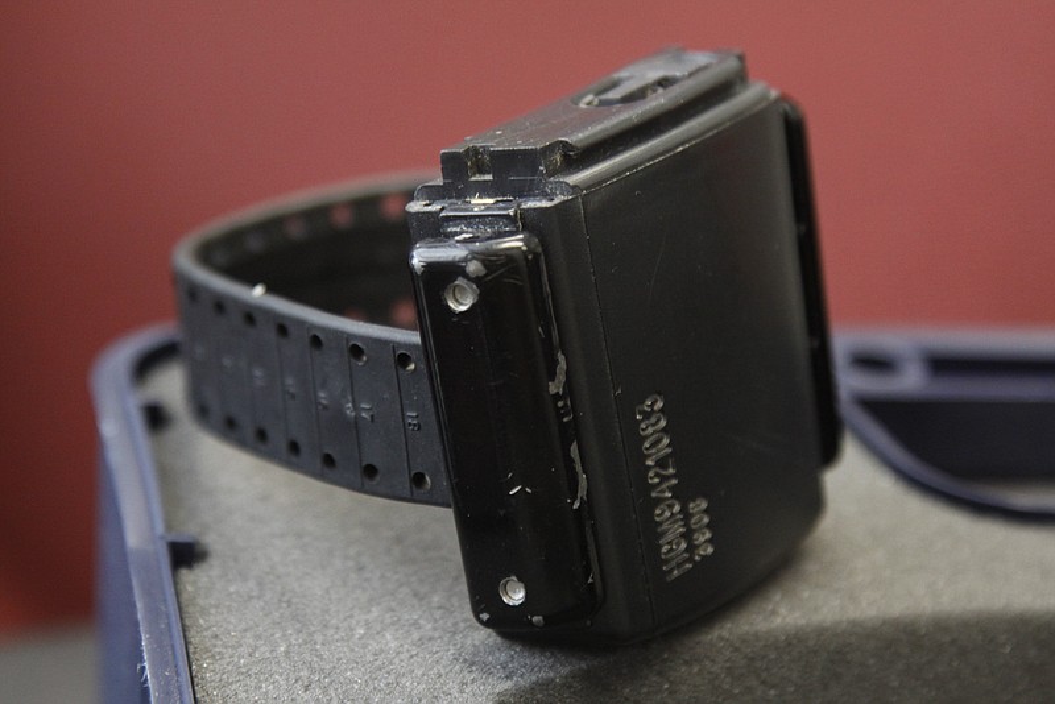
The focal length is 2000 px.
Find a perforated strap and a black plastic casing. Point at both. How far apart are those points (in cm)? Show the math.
Perforated strap: pixel (310, 347), depth ≈ 33.8 cm
Black plastic casing: pixel (629, 347), depth ≈ 30.6 cm
Offset across the image ≈ 5.2 cm
Depth offset = 33.8 - 30.6 = 3.2 cm
Distance = √(offset across the image² + depth offset²) = √(5.2² + 3.2²) = 6.1 cm
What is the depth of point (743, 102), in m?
0.331
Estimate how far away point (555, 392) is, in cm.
29.6
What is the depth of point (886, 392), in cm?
45.0
